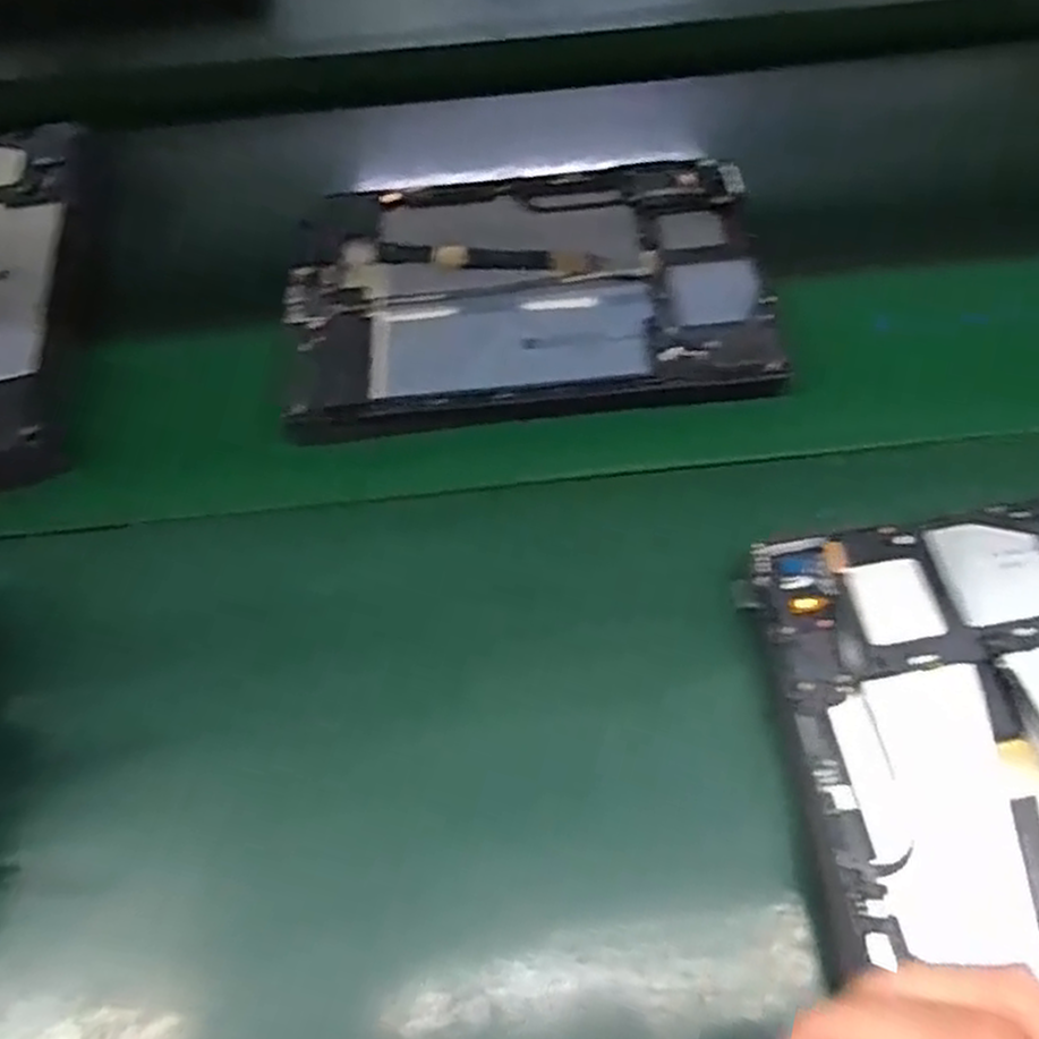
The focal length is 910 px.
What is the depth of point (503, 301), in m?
0.460
